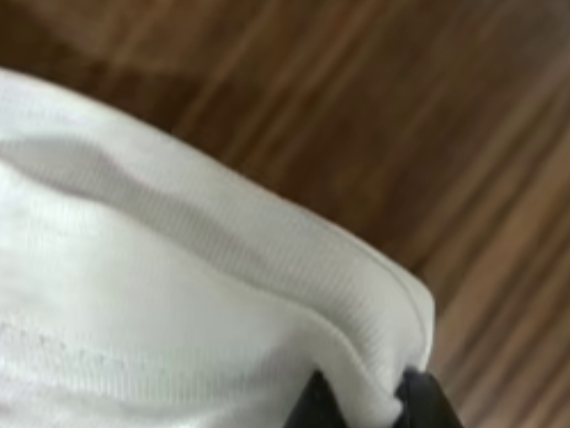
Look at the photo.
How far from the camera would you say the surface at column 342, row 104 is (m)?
0.089
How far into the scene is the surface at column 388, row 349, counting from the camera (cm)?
9.5
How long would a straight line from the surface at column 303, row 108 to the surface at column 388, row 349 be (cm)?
3.2
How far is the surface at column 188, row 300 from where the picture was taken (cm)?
9.5
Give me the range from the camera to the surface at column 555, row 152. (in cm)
9.0
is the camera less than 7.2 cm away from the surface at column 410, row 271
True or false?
false
